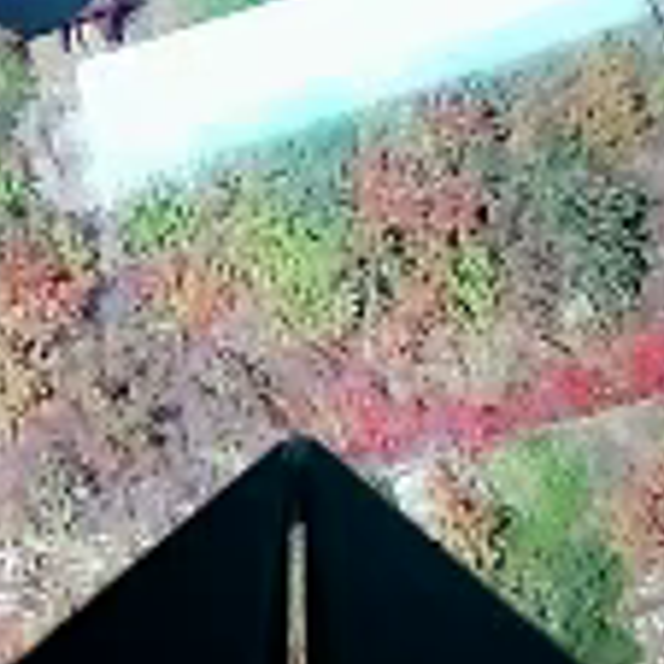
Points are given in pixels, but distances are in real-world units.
The distance from the spot at pixel (661,332) to the spot at pixel (79,549) is 205 mm.
The distance from the camera to the spot at pixel (584,508) is 465 mm.
In the real scene, the spot at pixel (584,508) and the spot at pixel (596,96) are separated by 143 mm, point to point.
The camera sees the spot at pixel (396,20) at a depth of 497 mm.
The direct distance between the spot at pixel (332,102) and the spot at pixel (543,349) works out to 111 mm.
Looking through the camera, the spot at pixel (79,549) is about 445 mm away.
The spot at pixel (543,349) is at a depth of 474 mm.
